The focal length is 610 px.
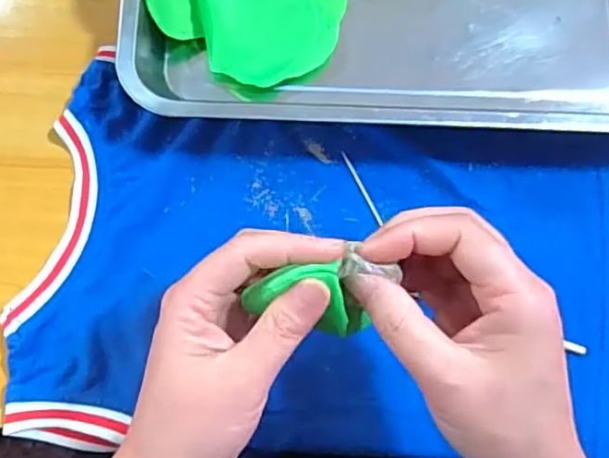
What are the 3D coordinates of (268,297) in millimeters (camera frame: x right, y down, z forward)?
(-17, 28, 258)

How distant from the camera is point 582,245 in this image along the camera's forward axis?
39.5 centimetres

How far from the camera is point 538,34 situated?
16.95 inches

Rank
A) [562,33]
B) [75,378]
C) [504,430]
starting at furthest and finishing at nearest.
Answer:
[562,33] > [75,378] > [504,430]

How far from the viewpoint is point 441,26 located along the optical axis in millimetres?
423

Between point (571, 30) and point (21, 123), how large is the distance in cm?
37.9

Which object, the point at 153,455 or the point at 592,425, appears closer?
the point at 153,455

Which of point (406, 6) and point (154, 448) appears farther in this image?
point (406, 6)

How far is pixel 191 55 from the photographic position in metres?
0.40

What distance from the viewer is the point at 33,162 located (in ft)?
1.25

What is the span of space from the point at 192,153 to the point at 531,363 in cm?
23.5

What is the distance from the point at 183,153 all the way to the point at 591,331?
26.9cm

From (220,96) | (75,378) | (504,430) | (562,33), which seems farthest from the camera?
(562,33)

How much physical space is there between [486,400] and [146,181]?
0.23m

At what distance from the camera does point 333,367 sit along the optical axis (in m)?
0.37

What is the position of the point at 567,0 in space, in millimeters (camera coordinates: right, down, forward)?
(180, -160, 439)

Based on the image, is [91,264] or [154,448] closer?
[154,448]

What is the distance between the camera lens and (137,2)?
1.189 ft

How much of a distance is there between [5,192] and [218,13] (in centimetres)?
18.1

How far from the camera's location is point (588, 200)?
1.315ft

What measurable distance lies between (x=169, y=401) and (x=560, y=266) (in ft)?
0.86

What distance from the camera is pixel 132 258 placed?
36.3cm

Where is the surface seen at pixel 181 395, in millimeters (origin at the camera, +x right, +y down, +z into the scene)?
(-51, 67, 246)
